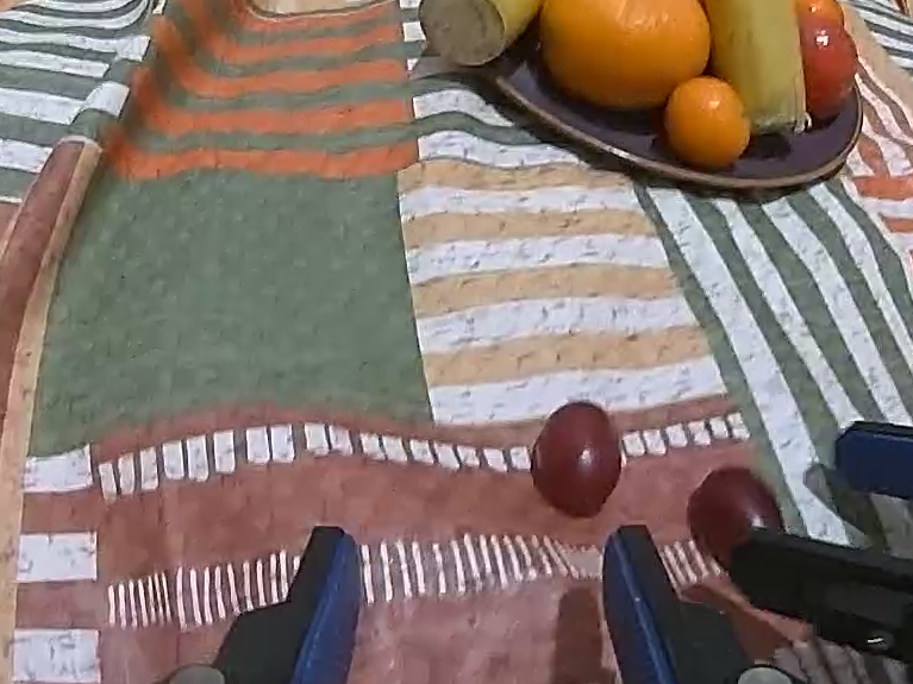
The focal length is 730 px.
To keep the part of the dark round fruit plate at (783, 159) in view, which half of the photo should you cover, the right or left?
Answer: Left.
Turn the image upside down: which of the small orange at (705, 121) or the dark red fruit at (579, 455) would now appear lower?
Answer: The small orange.
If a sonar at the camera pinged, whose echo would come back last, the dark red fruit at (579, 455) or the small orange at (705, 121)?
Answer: The small orange.
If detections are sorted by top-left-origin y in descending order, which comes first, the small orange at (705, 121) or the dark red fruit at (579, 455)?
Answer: The dark red fruit.
